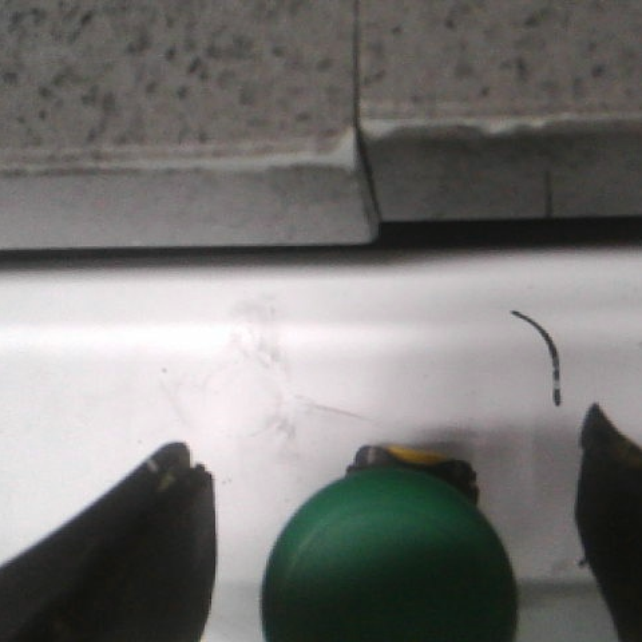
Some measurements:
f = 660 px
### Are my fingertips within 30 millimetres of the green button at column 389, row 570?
yes

